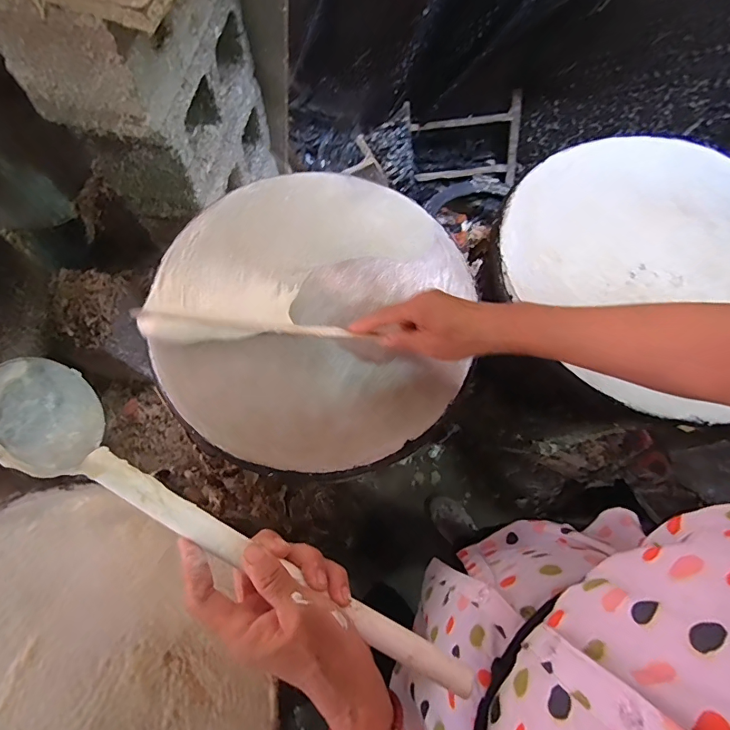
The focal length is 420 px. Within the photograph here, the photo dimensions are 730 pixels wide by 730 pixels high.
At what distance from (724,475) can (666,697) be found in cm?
66.5

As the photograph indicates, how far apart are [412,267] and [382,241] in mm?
49

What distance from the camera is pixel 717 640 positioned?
0.674ft

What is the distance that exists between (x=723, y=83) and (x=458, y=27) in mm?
710

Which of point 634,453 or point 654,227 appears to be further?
point 634,453

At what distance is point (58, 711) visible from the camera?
0.341 m

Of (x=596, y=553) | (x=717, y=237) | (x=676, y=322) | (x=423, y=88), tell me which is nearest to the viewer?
(x=676, y=322)

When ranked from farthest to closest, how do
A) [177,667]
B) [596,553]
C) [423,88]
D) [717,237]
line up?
[423,88], [717,237], [596,553], [177,667]

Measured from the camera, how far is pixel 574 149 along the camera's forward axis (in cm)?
58.9

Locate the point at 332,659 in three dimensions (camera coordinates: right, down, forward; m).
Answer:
(-0.021, 0.179, 0.260)

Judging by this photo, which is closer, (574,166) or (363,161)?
(574,166)

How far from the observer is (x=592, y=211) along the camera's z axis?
21.40 inches

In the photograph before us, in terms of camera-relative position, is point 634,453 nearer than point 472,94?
Yes

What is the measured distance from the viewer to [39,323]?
85.8cm

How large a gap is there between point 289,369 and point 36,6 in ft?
1.651

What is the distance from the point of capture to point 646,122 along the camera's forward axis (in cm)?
132.8

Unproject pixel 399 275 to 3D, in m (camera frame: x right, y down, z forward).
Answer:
(0.039, -0.109, 0.514)

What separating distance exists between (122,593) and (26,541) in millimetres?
114

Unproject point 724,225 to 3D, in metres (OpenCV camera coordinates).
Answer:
(0.429, -0.168, 0.543)

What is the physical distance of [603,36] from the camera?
1170 millimetres

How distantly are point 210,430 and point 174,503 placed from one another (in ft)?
0.508

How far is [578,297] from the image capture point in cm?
50.8

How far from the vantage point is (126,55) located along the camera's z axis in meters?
0.510
